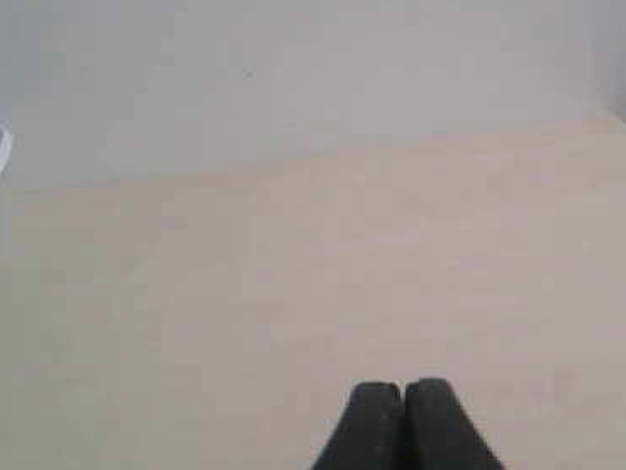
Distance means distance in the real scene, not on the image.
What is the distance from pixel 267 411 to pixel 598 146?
409 mm

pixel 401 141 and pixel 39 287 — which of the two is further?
pixel 401 141

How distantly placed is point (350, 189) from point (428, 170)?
0.071m

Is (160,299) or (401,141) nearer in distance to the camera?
(160,299)

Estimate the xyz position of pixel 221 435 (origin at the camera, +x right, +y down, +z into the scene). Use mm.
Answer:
(-45, 99, 424)

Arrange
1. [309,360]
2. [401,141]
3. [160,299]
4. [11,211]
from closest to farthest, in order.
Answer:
[309,360] → [160,299] → [11,211] → [401,141]

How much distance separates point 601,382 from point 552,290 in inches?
3.50

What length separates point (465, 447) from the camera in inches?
3.74

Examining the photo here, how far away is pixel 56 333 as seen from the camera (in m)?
0.515

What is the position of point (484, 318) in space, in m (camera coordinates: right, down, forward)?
(0.102, 0.049, 0.491)

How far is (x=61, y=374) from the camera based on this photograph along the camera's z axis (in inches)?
18.88

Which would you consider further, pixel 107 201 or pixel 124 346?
pixel 107 201

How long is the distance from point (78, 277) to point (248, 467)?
0.224 metres

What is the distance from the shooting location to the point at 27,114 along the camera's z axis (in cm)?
66.3

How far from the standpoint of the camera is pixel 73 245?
611 mm

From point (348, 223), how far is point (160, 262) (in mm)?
134

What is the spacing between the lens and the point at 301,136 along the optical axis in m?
0.709

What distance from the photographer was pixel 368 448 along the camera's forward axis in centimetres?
9.6

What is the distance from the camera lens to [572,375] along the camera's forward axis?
0.438 metres

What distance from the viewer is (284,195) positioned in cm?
65.4

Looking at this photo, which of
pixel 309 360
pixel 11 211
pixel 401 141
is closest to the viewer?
pixel 309 360

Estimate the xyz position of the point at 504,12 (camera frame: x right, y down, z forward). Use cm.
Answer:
(15.9, -18.5, 68.2)

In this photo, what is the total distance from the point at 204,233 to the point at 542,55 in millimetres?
330
